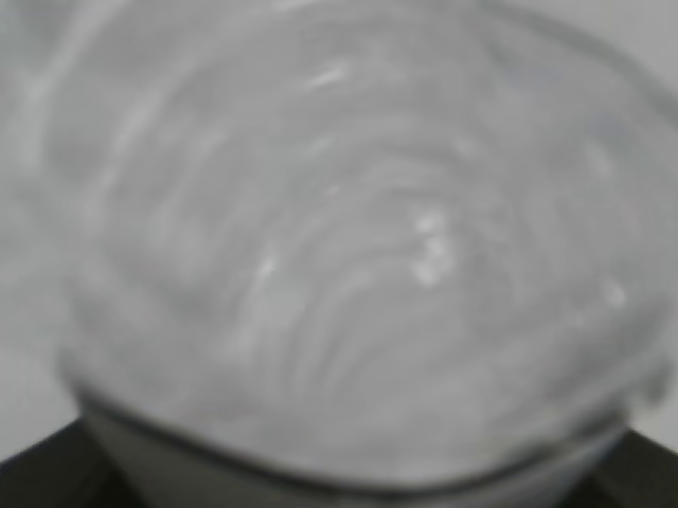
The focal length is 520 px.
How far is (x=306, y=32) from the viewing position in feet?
1.010

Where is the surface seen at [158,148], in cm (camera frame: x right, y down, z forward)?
(-9.1, -4.3, 26.0)

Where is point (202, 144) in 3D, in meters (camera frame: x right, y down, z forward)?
(-0.069, -0.045, 0.261)

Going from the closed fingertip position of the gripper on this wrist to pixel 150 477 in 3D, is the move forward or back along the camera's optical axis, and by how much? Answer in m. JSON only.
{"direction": "back", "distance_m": 0.046}

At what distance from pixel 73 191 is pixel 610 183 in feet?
0.819

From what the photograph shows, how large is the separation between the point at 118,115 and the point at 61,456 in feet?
0.790

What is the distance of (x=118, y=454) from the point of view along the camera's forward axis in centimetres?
7.0

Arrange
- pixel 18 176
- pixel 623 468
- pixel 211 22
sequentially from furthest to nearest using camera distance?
pixel 211 22 → pixel 18 176 → pixel 623 468

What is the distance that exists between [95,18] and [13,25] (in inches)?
1.80

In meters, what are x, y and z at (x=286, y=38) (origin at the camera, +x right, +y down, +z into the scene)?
(-0.032, -0.115, 0.305)

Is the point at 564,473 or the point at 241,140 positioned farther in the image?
the point at 241,140

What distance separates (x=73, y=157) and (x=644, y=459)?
26.2cm

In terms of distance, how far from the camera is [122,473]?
0.066 meters

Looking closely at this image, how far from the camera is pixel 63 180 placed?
245 millimetres

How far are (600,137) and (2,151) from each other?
295 millimetres

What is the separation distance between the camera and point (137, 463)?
0.232 feet

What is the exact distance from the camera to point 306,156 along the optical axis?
0.839 feet

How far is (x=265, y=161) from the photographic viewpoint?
252 millimetres

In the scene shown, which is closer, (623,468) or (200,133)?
(623,468)

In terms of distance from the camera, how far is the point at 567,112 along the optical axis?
275 millimetres

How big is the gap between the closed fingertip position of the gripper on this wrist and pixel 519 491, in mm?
49

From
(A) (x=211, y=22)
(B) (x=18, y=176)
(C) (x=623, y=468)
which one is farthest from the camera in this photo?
(A) (x=211, y=22)

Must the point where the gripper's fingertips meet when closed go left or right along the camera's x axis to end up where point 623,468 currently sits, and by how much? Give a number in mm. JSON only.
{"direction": "right", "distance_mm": 37}

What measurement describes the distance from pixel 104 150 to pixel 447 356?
192mm

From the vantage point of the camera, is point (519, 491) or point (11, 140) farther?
point (11, 140)

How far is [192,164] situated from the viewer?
0.825ft

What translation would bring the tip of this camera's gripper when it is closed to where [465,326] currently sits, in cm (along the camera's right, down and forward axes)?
(4.9, 1.0, 8.1)
